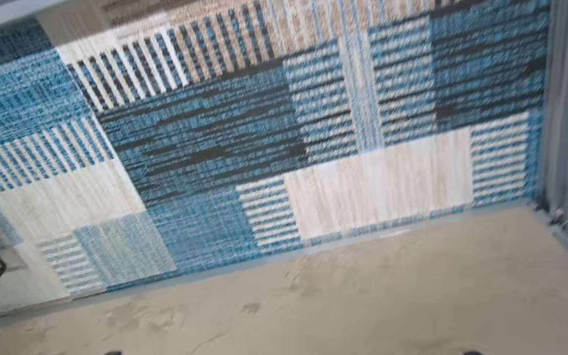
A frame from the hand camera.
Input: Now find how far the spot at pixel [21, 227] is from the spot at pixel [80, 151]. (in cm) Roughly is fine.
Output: 18 cm
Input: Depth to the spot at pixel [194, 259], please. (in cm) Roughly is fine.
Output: 55 cm
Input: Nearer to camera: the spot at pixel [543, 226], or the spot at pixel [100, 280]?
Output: the spot at pixel [543, 226]
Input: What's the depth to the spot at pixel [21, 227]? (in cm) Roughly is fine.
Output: 53 cm
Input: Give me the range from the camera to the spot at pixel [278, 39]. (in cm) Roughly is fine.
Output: 40 cm
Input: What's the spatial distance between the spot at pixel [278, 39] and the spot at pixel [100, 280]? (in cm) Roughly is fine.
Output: 47 cm
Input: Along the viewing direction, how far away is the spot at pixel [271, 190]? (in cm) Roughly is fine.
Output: 49 cm
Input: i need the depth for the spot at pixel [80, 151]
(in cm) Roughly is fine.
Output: 47 cm
